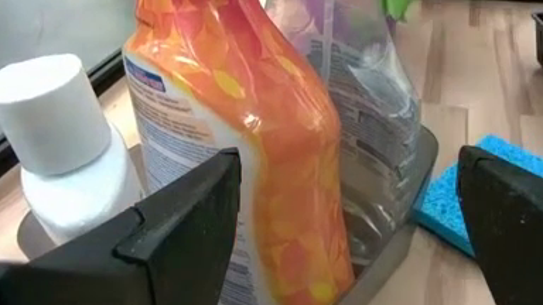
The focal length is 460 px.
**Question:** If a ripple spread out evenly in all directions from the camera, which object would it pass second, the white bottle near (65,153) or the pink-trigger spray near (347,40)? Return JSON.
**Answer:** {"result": "the pink-trigger spray"}

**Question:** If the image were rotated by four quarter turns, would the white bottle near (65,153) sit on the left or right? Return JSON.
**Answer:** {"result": "left"}

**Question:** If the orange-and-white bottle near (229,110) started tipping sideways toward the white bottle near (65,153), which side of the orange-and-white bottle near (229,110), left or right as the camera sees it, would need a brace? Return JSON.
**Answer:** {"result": "left"}

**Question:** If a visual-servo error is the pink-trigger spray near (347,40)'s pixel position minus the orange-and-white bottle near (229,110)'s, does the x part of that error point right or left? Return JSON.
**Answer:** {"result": "right"}

